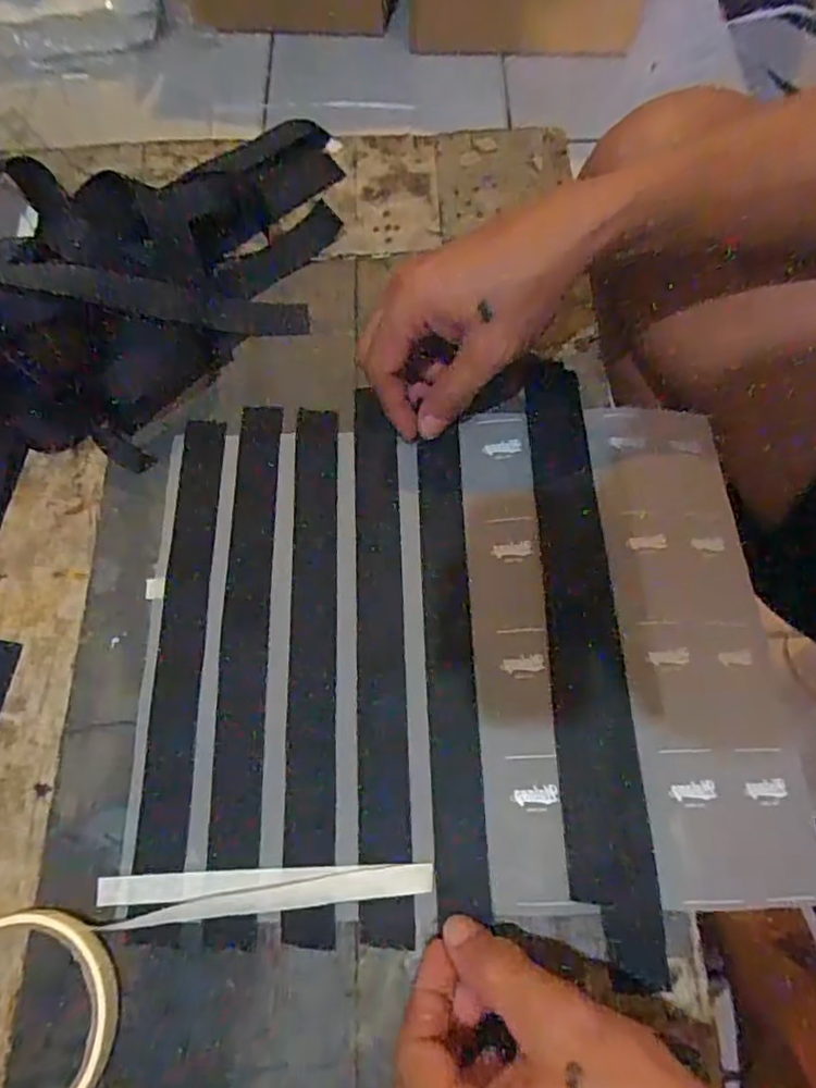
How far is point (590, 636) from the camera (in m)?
0.319
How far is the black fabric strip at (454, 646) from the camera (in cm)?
32.8
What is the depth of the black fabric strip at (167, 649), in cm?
34.5
